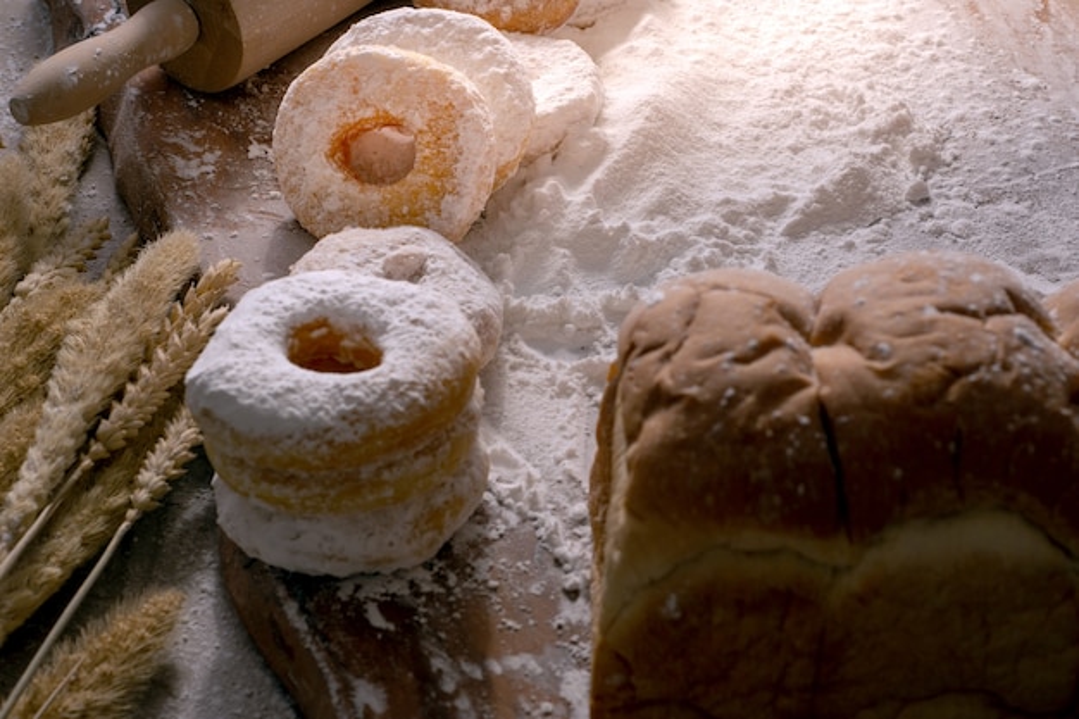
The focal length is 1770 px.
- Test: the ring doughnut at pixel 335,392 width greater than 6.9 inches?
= no
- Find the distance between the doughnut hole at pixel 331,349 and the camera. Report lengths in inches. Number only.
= 20.1
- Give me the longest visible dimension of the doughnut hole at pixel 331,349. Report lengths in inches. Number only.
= 1.1
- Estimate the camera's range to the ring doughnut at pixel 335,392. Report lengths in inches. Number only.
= 18.6
